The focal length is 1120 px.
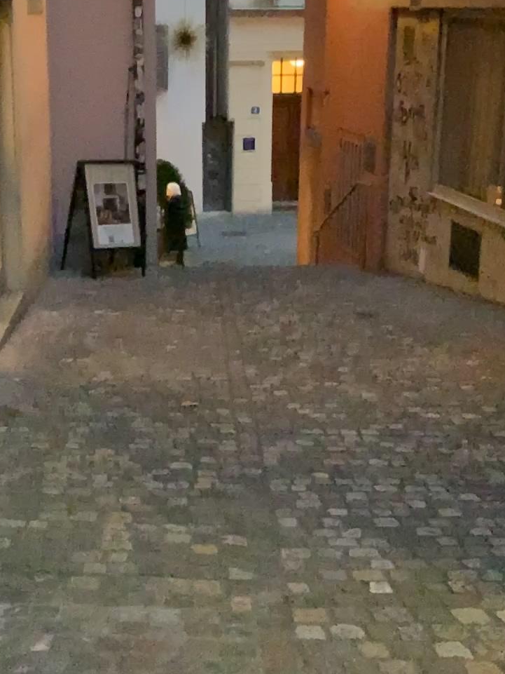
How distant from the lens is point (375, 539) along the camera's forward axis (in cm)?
384

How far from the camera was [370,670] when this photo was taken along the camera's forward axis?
2.92 m

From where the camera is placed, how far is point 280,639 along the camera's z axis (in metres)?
3.08

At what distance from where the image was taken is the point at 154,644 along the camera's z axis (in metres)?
2.99

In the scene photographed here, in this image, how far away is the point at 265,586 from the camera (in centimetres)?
342

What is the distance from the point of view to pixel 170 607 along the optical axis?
3.23 m
